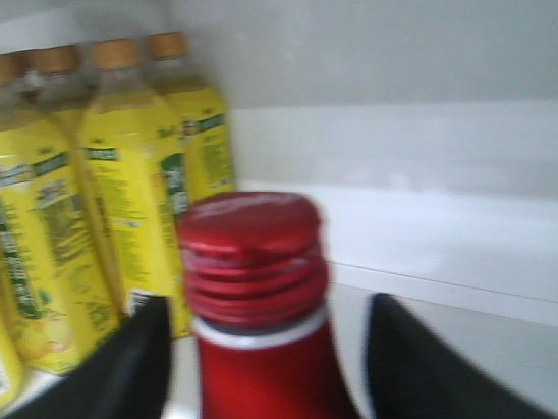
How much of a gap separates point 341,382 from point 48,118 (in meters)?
0.290

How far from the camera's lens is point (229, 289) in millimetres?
84

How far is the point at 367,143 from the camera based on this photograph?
377 mm

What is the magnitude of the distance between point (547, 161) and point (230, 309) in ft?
0.969

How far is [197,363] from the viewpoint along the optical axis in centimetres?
35.4

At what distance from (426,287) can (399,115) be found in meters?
0.137

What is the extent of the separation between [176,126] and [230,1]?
0.114 metres

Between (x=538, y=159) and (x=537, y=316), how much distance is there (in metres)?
0.114

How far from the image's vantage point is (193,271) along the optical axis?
0.088 metres

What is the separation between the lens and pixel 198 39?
414mm

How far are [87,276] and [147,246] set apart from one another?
0.153 ft

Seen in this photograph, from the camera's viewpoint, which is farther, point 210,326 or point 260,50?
point 260,50

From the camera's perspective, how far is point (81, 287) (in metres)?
0.348

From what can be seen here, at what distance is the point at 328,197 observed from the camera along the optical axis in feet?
1.354

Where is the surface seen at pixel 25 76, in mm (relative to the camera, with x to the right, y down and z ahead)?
(-164, -86, 324)

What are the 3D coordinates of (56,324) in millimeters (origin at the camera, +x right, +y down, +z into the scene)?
(-151, 78, 339)

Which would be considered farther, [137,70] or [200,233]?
[137,70]

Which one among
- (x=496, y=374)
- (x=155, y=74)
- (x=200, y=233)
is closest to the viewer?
(x=200, y=233)

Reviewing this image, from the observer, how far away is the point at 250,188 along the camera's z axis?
0.446 meters

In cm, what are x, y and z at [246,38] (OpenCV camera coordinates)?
(-2.5, -13.4, 39.2)

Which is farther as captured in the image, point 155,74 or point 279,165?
point 279,165

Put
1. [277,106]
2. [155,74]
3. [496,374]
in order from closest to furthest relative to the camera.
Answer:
[496,374]
[155,74]
[277,106]

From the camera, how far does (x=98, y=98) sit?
33.8 centimetres
